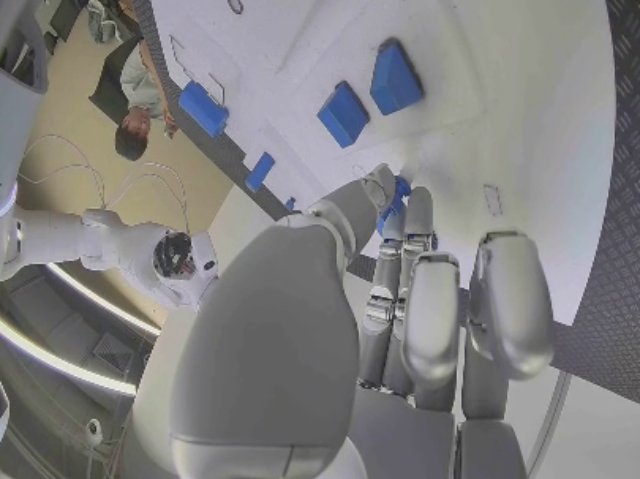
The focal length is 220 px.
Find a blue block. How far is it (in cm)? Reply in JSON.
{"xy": [345, 116], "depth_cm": 9.5}
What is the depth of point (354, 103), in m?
0.096
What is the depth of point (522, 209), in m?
0.088
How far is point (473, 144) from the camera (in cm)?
8.3
